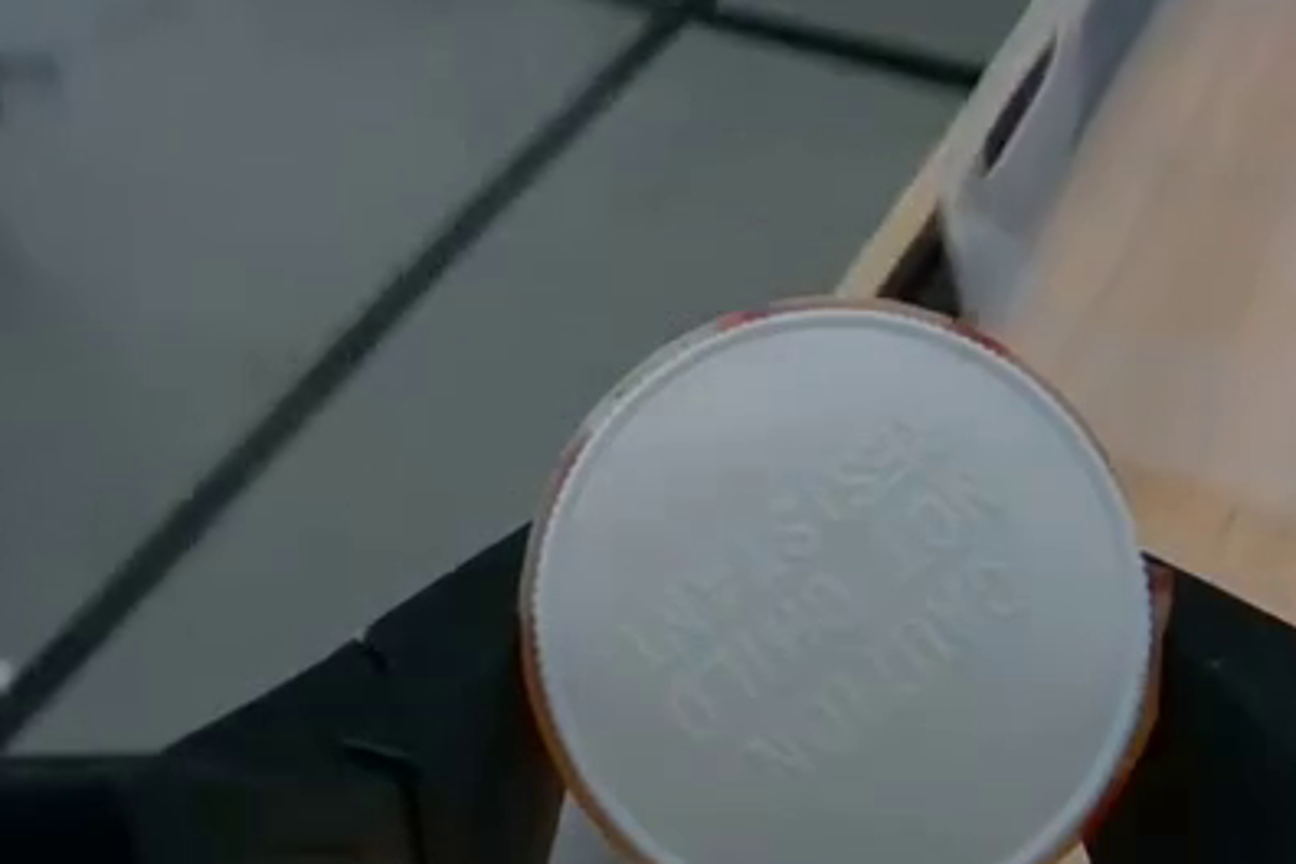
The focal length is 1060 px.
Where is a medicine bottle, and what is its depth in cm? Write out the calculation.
Location: (836, 616)
Opposite edges: (533, 695), (1138, 550)
Size in pixels = √((1138 - 533)² + (695 - 550)²) = 622 px
Physical size ≈ 4.6 cm
Distance = focal length × physical size / size in pixels = 1060 × 4.6 / 622 = 7.8 cm
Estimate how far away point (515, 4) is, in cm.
202.1
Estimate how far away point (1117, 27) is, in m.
0.348
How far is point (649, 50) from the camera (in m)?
1.856
